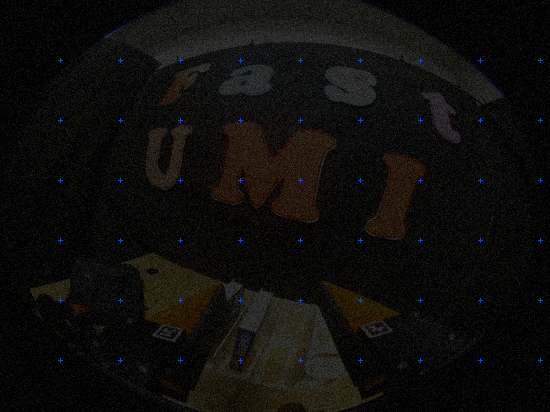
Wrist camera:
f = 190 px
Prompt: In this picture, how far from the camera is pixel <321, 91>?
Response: Roughly 48.1 cm.

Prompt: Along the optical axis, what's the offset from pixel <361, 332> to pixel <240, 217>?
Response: Roughly 52.5 cm.

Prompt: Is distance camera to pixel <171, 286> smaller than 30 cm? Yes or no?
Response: No.

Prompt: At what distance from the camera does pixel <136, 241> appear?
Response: Roughly 75.7 cm.

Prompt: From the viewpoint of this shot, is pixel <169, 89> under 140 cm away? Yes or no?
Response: Yes.

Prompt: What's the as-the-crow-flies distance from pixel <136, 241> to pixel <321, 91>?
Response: Roughly 112.9 cm.

